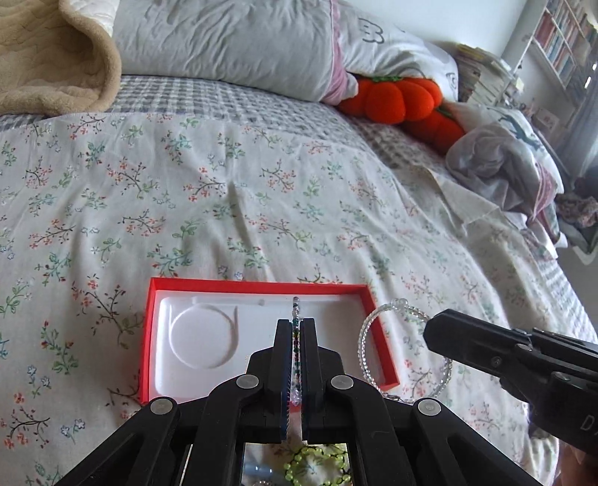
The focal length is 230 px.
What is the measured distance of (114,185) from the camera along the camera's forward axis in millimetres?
301

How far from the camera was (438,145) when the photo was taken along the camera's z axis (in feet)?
2.388

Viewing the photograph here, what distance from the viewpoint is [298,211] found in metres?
0.385

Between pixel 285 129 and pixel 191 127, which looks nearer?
pixel 191 127

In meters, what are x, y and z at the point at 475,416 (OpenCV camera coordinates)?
(0.209, 0.196, 0.232)

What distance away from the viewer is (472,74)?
83.9 centimetres

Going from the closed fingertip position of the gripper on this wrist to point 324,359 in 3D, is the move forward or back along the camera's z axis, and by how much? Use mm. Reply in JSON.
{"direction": "back", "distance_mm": 41}

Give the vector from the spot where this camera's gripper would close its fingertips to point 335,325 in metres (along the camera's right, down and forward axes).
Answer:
(0.030, 0.027, 0.091)

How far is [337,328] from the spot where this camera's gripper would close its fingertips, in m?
0.100

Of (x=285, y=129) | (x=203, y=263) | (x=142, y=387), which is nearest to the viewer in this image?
(x=142, y=387)

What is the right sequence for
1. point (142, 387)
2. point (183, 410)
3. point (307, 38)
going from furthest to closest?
point (307, 38) > point (142, 387) > point (183, 410)

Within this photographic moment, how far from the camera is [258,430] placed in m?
0.063

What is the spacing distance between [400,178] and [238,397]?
0.576 metres

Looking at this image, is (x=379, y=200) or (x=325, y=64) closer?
(x=379, y=200)

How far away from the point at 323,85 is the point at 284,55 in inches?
5.13

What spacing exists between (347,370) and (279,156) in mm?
330

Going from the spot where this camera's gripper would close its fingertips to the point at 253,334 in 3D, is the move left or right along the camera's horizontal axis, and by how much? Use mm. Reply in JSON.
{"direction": "left", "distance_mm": 34}

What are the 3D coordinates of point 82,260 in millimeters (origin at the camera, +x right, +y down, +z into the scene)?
(-214, 8, 207)

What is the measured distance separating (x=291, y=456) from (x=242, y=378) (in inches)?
6.03

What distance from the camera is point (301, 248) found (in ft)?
1.046

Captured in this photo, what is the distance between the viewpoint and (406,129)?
74.9 centimetres

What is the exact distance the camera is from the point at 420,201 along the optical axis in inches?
20.33

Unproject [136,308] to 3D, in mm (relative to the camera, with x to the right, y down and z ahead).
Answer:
(-145, 50, 210)

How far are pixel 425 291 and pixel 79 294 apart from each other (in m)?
0.407

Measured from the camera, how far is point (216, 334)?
7.57 inches

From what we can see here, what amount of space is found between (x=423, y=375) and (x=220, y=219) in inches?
11.67

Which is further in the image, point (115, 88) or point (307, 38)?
point (307, 38)
